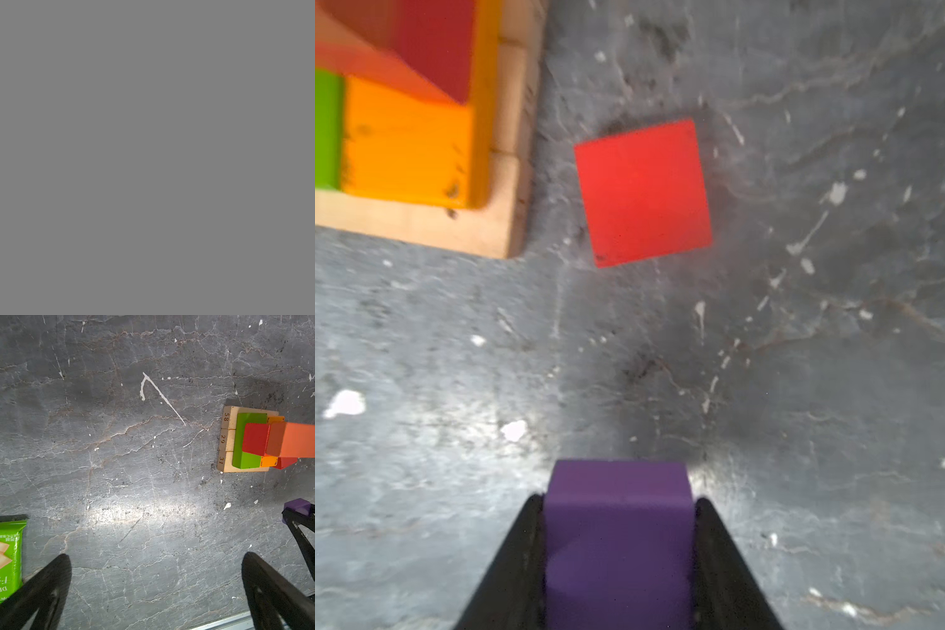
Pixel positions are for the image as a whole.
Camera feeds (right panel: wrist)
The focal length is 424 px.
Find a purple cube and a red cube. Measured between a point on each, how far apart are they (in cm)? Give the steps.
Purple cube: pixel (618, 544), depth ≈ 8.2 cm
Red cube: pixel (642, 193), depth ≈ 10.5 cm
Offset in the image plane ≈ 6.8 cm
Depth offset = 10.5 − 8.2 = 2.3 cm
Total distance = √(offset in the image plane² + depth offset²) = √(6.8² + 2.3²) = 7.2 cm
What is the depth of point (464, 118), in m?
0.092
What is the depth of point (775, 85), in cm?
11.6
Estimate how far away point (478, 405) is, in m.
0.128
